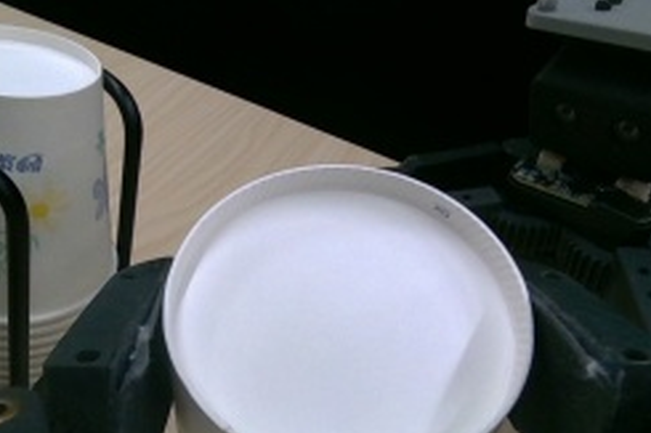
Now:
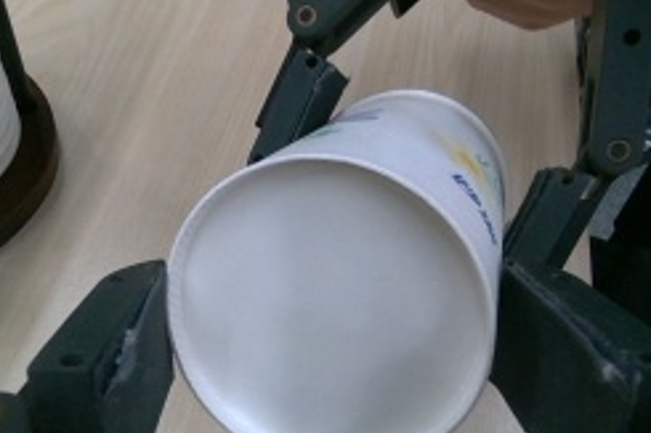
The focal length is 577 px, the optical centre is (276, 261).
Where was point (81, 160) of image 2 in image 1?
hidden
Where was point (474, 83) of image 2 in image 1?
hidden
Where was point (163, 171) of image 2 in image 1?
hidden
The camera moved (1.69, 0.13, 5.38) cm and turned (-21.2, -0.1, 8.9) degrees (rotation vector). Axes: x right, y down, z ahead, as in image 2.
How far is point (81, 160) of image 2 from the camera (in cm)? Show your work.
In image 1: hidden, so can't triangulate
Estimated depth ≈ 21.9 cm
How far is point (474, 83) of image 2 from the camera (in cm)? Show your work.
In image 1: hidden, so can't triangulate
Estimated depth ≈ 28.1 cm
